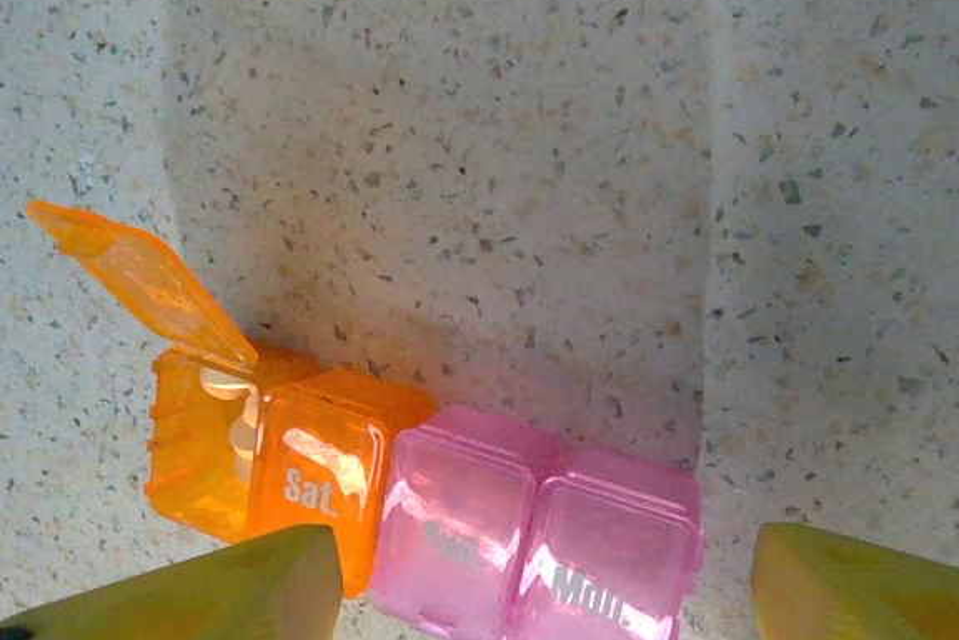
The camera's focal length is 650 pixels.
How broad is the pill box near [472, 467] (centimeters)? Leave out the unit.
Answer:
2.7
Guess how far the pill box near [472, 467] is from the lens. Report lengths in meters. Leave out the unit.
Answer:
0.116
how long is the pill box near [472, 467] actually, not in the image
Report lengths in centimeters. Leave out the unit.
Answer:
4.3
